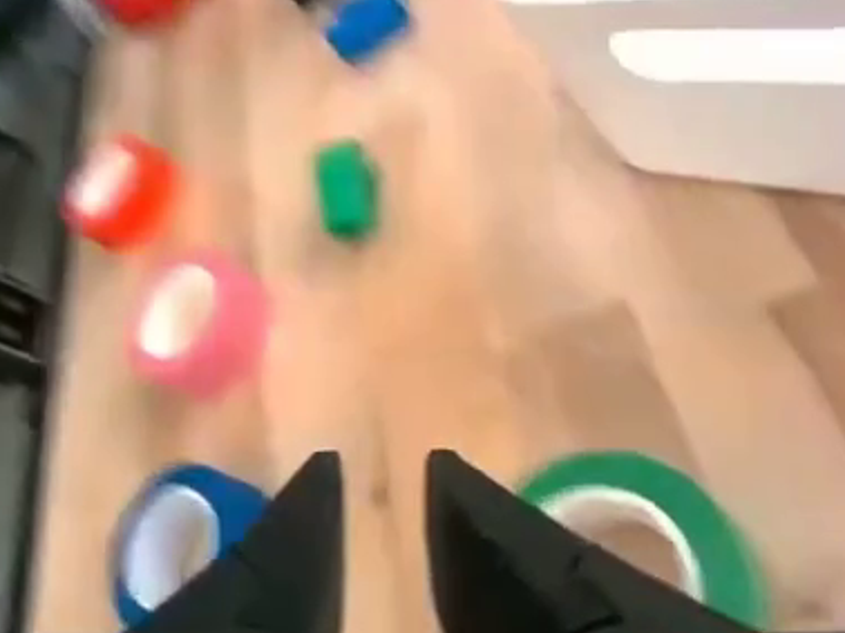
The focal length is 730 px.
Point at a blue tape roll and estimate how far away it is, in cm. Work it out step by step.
Pixel: (195, 508)
Opposite edges: (112, 578), (233, 479)
Apparent size = sqrt((233 - 112)**2 + (578 - 479)**2) = 156 px
Actual size ~ 5.7 cm
Distance = focal length * actual size / apparent size = 730 * 5.7 / 156 = 26.7 cm
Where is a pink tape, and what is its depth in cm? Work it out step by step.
Pixel: (202, 316)
Opposite edges: (178, 388), (224, 257)
Apparent size = sqrt((224 - 178)**2 + (388 - 257)**2) = 139 px
Actual size ~ 5.8 cm
Distance = focal length * actual size / apparent size = 730 * 5.8 / 139 = 30.5 cm
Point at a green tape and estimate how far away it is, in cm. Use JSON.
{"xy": [593, 473], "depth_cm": 17.4}
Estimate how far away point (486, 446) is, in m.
0.22
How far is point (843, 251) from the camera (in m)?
0.18
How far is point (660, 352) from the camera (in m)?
0.20
